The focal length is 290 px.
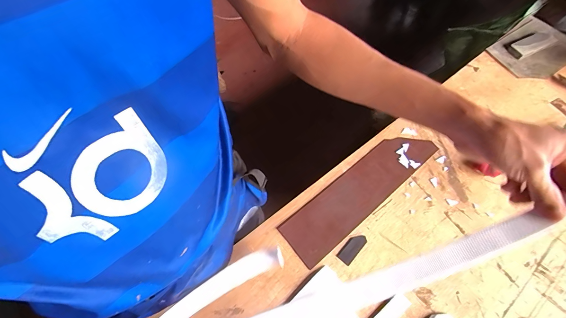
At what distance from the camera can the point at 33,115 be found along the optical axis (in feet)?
0.58

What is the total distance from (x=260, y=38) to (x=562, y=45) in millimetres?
942

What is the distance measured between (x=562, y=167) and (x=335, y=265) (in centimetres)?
37.0

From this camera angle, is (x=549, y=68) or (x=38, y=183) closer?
(x=38, y=183)

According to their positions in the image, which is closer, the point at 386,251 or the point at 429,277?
the point at 429,277

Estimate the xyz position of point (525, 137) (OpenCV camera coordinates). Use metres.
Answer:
(0.235, -0.020, 0.285)

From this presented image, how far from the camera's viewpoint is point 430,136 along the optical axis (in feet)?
2.34

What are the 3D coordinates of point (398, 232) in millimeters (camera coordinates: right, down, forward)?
(230, 147, 587)

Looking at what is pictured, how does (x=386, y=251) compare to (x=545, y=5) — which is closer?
(x=386, y=251)

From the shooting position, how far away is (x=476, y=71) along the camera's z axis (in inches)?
33.11

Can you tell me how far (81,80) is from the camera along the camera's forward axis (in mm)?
185

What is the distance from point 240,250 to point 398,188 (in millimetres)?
357

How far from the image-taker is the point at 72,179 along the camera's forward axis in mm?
215

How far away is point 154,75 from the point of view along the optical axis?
0.22m

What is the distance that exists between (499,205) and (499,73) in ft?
1.30

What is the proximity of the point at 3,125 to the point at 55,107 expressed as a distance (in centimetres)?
2.7

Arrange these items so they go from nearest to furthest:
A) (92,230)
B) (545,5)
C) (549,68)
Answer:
(92,230), (549,68), (545,5)

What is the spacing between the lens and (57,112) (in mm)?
187

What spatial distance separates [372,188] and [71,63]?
0.57 m

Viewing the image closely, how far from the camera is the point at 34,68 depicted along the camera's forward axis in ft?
0.54

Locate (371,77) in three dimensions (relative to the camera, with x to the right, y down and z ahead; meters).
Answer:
(0.108, -0.100, 0.360)

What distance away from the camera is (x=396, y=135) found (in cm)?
71.6

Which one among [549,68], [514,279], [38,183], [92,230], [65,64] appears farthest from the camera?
[549,68]
